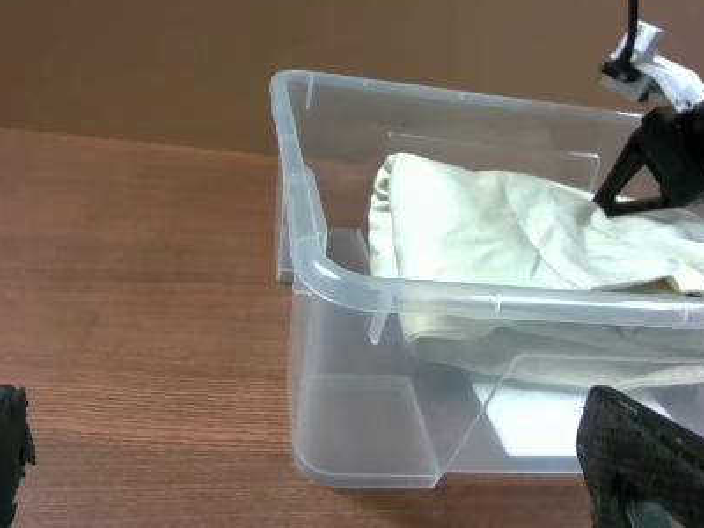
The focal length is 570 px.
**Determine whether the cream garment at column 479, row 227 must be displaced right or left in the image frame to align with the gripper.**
left

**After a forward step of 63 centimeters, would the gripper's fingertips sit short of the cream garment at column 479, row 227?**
no

